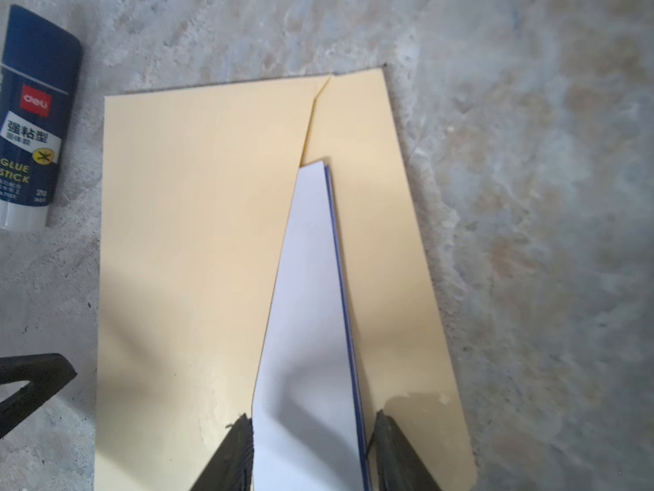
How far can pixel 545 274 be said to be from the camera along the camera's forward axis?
3.18 inches

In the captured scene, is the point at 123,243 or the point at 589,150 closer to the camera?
the point at 589,150

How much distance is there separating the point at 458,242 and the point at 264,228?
0.065 m

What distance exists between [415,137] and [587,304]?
0.062 meters

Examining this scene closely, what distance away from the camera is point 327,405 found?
9.5cm

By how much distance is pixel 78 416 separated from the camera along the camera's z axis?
15.4cm

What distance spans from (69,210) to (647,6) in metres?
0.232

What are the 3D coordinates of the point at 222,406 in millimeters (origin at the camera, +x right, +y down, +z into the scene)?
(-42, 60, 112)

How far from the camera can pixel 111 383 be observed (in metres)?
0.141

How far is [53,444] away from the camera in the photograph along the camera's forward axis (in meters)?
0.164

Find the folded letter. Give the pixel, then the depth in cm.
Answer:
(308, 280), 10.0 cm

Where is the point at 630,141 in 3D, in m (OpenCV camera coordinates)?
(0.072, -0.023, 0.076)

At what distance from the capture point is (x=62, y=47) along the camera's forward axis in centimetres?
14.1

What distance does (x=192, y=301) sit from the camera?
12.0cm

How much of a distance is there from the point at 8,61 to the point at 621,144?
9.04 inches

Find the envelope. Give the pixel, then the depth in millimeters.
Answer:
(190, 234), 122 millimeters

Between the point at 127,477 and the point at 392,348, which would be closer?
the point at 392,348

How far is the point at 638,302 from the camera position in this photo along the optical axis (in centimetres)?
7.4

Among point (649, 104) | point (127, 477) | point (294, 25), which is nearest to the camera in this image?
point (649, 104)
